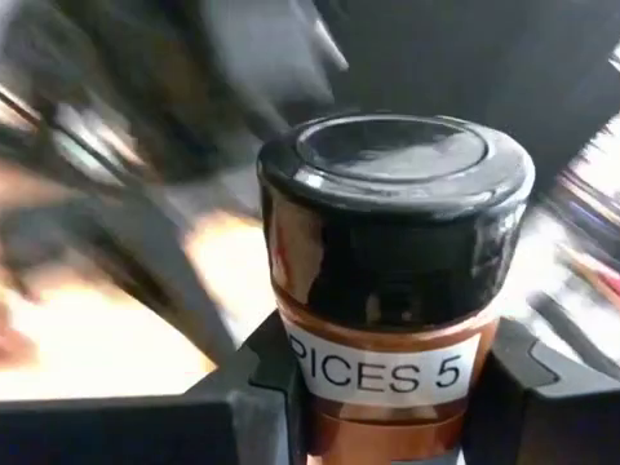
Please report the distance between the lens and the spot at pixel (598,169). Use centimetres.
323.6 cm

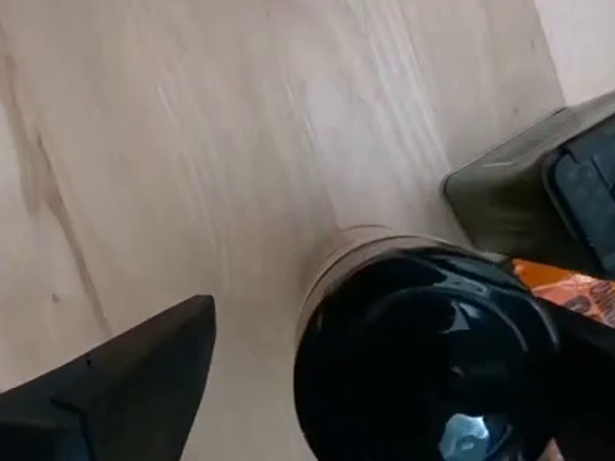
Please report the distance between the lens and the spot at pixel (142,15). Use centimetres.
17.7 cm

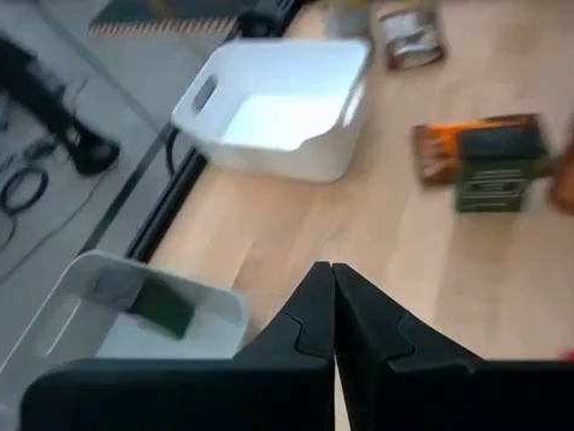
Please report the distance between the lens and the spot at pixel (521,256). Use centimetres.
31.8 cm

